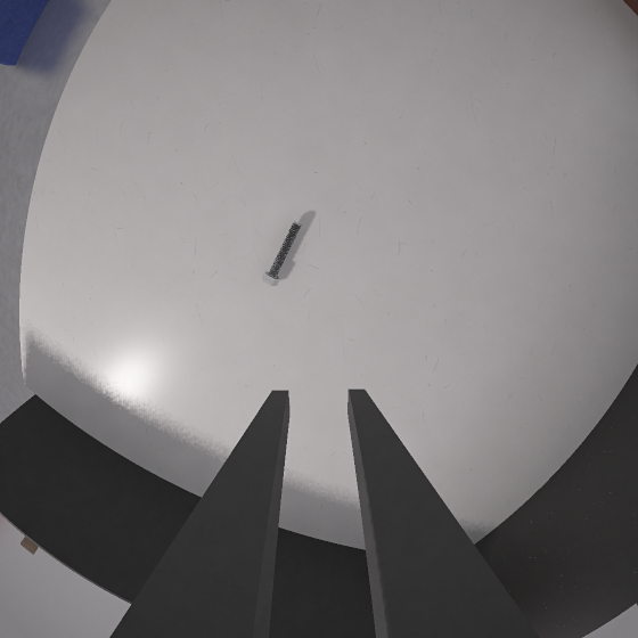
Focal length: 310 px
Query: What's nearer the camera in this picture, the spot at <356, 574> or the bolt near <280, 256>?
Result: The bolt near <280, 256>.
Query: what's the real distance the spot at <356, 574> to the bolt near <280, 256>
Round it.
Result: ~0.63m.
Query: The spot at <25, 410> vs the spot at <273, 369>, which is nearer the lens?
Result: The spot at <273, 369>.
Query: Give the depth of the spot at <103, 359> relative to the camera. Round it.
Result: ~0.38m.
